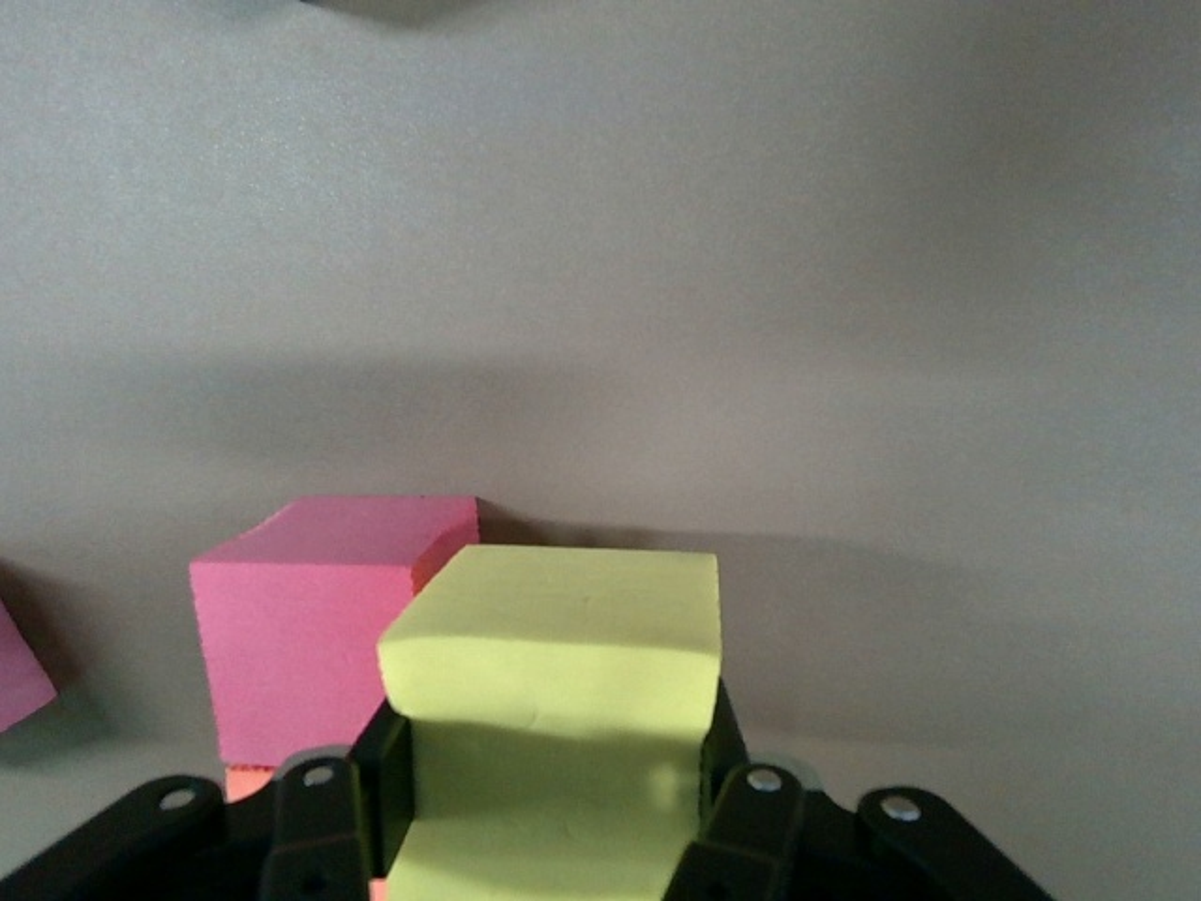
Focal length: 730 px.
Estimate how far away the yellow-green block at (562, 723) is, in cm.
13.9
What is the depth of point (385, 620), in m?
0.180
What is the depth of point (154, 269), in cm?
22.5
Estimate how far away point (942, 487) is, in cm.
22.1
